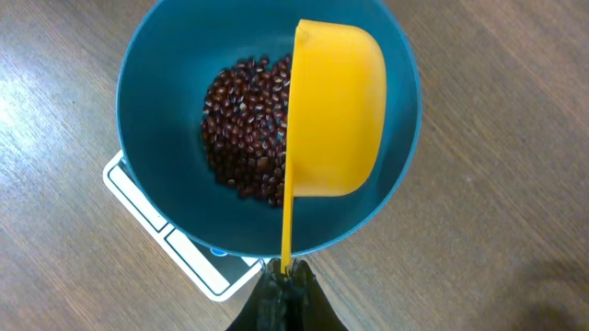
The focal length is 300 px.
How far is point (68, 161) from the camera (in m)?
0.27
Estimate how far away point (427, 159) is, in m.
0.26
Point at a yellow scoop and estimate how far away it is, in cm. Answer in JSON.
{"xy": [338, 74], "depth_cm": 10.1}
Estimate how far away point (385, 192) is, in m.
0.16
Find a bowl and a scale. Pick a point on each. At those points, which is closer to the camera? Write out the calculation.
Bowl: pixel (195, 35), depth ≈ 19.6 cm
Scale: pixel (219, 271), depth ≈ 24.8 cm
Compare the depths: 19.6 < 24.8
Closer: bowl
